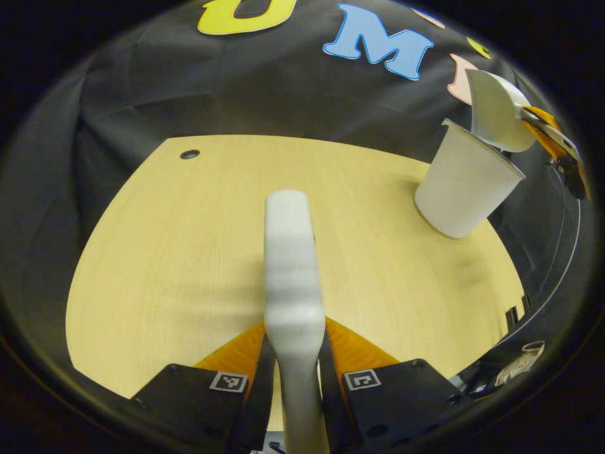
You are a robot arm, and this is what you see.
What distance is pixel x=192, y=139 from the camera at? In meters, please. 0.570
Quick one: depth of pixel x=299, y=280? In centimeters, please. 12.3
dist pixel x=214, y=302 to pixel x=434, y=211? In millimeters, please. 536
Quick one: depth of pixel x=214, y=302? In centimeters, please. 25.1
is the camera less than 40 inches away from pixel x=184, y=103 Yep
